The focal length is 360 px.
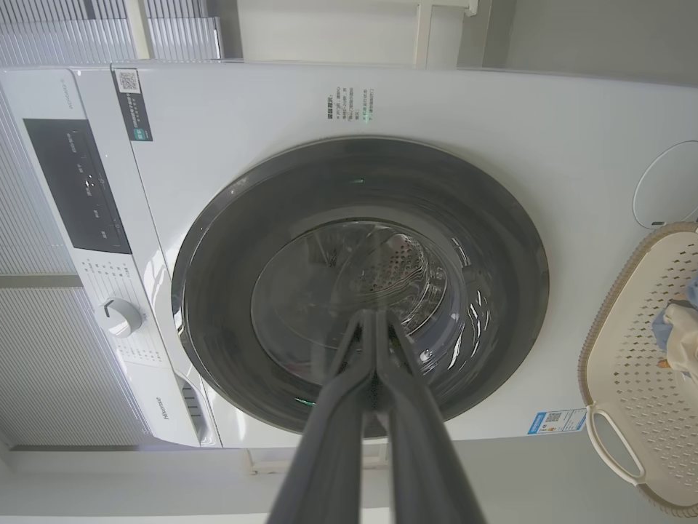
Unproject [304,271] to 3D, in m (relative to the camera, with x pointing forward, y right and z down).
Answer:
(0.478, -0.058, 0.013)

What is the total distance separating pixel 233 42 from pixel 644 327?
1093 millimetres

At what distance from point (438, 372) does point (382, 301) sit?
13.1cm

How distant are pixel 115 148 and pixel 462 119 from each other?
34.6cm

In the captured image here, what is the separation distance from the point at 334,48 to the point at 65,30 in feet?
2.160

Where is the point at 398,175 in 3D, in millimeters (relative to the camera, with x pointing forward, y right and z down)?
(349, 49, -85)

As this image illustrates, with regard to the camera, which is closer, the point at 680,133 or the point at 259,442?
the point at 680,133

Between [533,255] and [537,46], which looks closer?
[533,255]

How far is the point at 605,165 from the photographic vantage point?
0.378m

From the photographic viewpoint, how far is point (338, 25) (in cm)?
94.6

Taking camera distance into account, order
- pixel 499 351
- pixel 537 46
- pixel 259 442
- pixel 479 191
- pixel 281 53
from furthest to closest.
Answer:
pixel 281 53 → pixel 537 46 → pixel 259 442 → pixel 499 351 → pixel 479 191

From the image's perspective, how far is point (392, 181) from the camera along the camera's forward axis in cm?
35.5

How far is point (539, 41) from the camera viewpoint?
0.779m

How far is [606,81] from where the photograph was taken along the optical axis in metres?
0.335

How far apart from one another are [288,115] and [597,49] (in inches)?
24.57

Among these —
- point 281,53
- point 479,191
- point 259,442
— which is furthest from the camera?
point 281,53

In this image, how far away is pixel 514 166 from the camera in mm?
377

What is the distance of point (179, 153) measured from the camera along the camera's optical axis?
362mm

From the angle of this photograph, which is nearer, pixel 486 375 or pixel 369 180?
pixel 369 180

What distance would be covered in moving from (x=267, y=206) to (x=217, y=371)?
9.97 inches

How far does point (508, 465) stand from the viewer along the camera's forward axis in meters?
0.941

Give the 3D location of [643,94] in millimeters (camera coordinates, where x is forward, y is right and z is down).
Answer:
(340, 301, -172)

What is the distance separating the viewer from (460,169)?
13.41 inches
